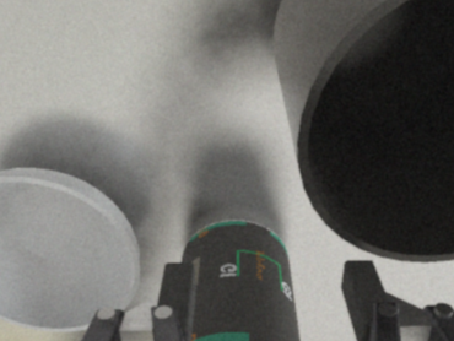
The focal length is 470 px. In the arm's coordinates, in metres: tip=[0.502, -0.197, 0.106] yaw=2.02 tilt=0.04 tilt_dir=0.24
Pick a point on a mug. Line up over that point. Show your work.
Mug: pixel (452, 85)
Spot straight below the gripper: (256, 126)
Gap right in the picture ≈ 0.090 m
Gap up in the picture ≈ 0.026 m
Picture right, in the arm's axes = (cos(yaw), sin(yaw)) = (cos(2.02), sin(2.02)) = (-0.434, 0.901)
Picture up, in the arm's axes = (-sin(yaw), cos(yaw)) = (-0.901, -0.434)
Move = gap right × picture right + gap up × picture up = 0.090 × (-0.434, 0.901) + 0.026 × (-0.901, -0.434) = (-0.062, 0.070) m
Target = tip + move = (0.502, -0.197) + (-0.062, 0.070) = (0.440, -0.127) m
Distance to move = √((-0.062)² + 0.070²) = 0.094 m
Lined up before the move (within 0.02 m)? 0.094 ≥ 0.02, so no
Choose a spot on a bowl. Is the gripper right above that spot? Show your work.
Bowl: pixel (37, 249)
Spot straight below the gripper: (256, 126)
Gap right in the picture ≈ -0.131 m
Gap up in the picture ≈ -0.078 m
Picture right, in the arm's axes = (cos(yaw), sin(yaw)) = (cos(2.02), sin(2.02)) = (-0.434, 0.901)
Picture up, in the arm's axes = (-sin(yaw), cos(yaw)) = (-0.901, -0.434)
Move = gap right × picture right + gap up × picture up = -0.131 × (-0.434, 0.901) + (-0.078) × (-0.901, -0.434) = (0.127, -0.084) m
Target = tip + move = (0.502, -0.197) + (0.127, -0.084) = (0.629, -0.281) m
Distance to move = √(0.127² + (-0.084)²) = 0.152 m
Lined up (within 0.02 m)? 0.152 ≥ 0.02, so no
